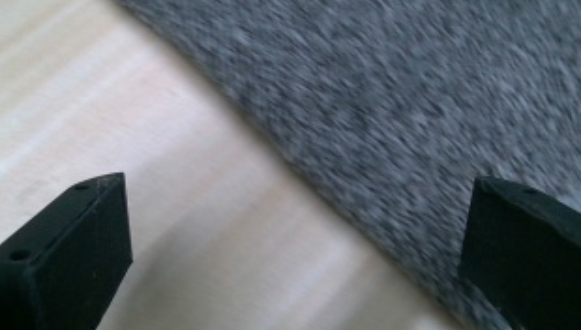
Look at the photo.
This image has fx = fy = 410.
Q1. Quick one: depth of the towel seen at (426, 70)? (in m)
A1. 0.126 m

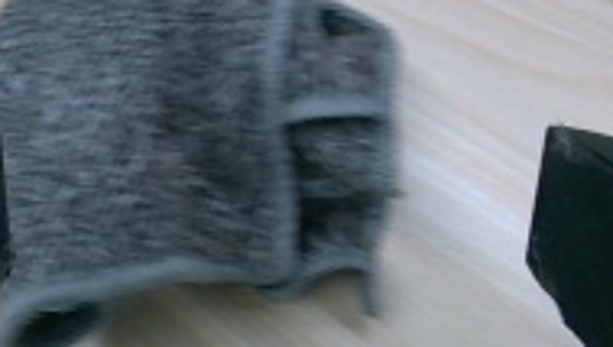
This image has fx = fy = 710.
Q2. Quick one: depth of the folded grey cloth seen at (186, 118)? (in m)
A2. 0.148 m

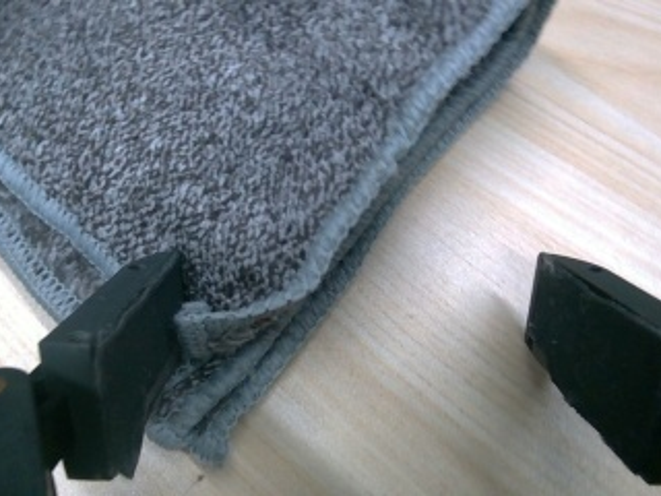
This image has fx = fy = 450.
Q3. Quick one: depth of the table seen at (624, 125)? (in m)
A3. 0.128 m

